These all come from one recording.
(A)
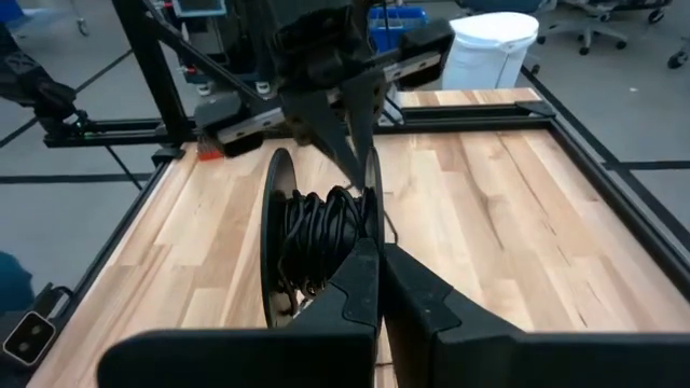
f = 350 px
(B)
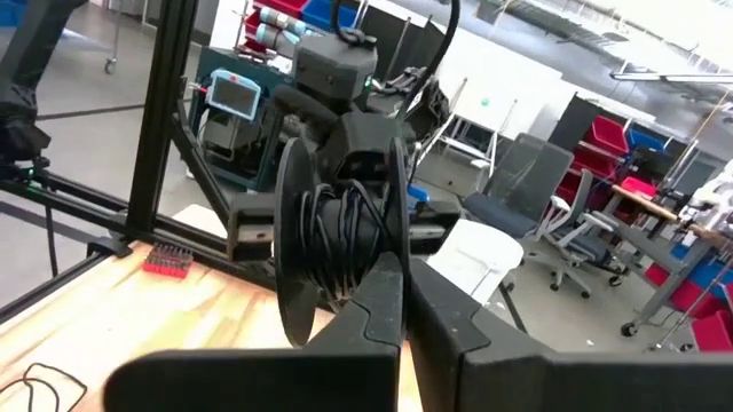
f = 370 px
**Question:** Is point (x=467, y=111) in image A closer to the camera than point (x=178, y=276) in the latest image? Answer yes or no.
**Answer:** No.

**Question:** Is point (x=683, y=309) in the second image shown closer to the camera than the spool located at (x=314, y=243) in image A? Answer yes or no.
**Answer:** No.

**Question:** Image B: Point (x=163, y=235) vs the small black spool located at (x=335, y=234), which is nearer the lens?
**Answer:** The small black spool located at (x=335, y=234).

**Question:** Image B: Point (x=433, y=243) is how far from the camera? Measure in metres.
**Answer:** 0.33 m.

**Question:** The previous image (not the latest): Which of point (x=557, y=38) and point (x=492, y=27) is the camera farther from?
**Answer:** Point (x=557, y=38).

